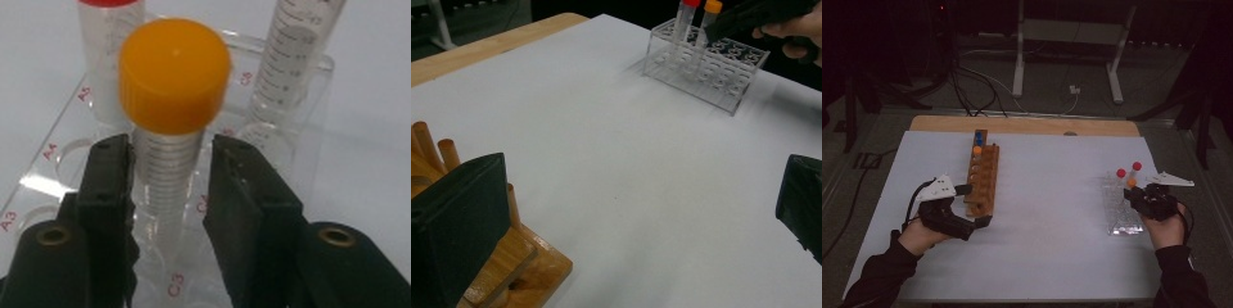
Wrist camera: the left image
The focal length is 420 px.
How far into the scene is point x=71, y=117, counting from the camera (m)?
0.127 m.

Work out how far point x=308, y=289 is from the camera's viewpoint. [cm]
7.1 cm.

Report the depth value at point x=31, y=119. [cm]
20.7 cm.

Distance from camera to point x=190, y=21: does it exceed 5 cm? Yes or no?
Yes.

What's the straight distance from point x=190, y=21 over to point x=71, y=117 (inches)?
2.7 in.

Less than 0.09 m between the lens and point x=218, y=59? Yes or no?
Yes.

